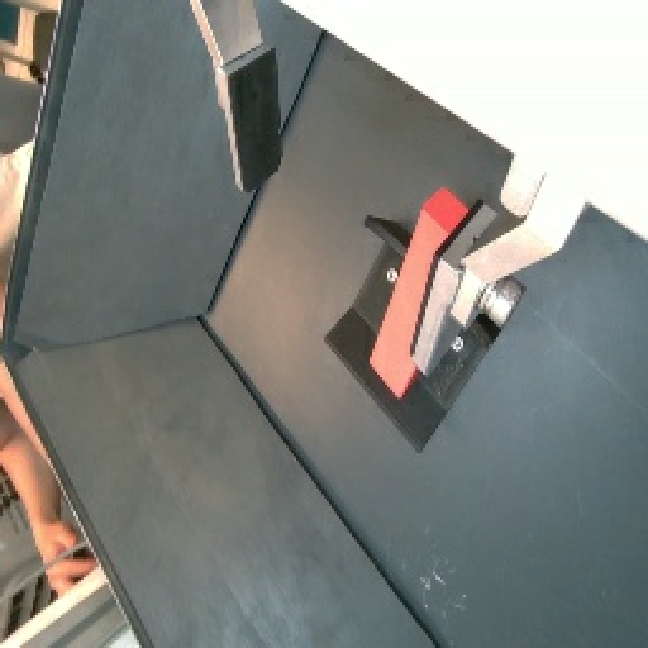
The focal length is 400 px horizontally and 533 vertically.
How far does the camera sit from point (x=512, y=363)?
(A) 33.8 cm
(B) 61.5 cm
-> (A) 33.8 cm
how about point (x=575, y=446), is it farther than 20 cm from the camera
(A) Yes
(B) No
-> (A) Yes
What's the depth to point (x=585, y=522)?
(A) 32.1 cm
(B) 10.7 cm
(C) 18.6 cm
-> (A) 32.1 cm
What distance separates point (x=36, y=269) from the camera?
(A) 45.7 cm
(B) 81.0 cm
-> (A) 45.7 cm
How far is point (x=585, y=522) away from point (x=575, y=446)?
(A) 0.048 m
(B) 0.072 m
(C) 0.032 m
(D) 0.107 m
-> (A) 0.048 m
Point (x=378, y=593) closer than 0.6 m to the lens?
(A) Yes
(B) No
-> (A) Yes
